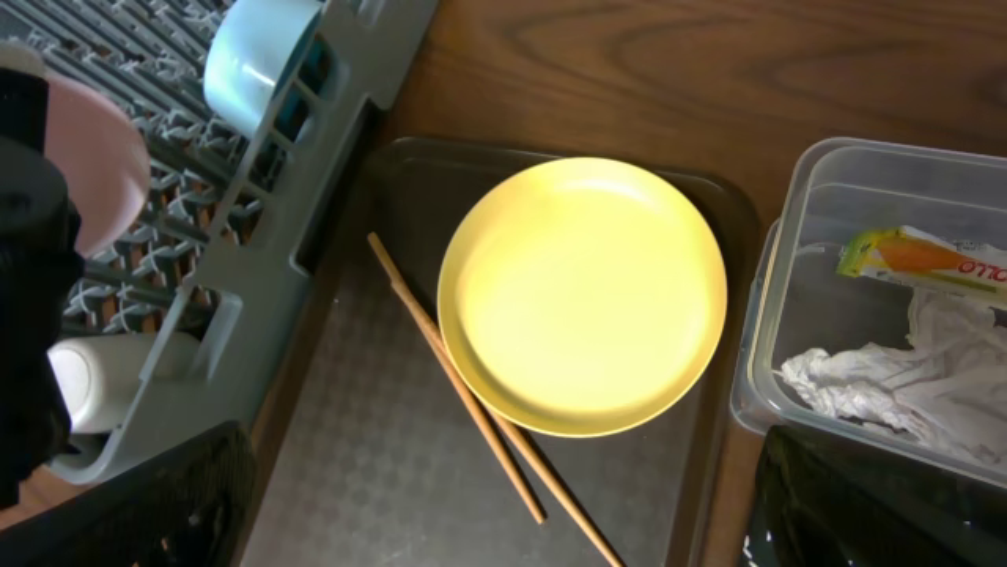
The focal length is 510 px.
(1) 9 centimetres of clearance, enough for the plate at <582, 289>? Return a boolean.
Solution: False
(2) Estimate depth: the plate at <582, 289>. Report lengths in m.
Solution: Looks like 0.348 metres.
